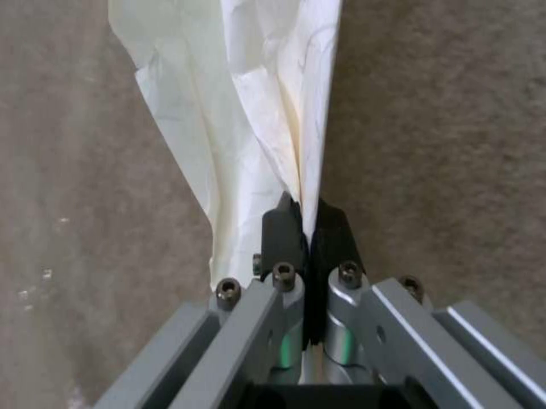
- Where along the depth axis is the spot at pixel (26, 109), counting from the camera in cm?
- 32.1 cm.
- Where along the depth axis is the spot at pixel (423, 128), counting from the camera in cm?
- 11.8 cm.
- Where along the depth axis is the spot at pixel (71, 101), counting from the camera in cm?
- 27.0 cm.
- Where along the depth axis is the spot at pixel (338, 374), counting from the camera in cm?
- 9.6 cm.
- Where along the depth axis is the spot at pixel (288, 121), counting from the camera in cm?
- 13.0 cm.
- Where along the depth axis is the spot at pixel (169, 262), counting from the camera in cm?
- 21.2 cm.
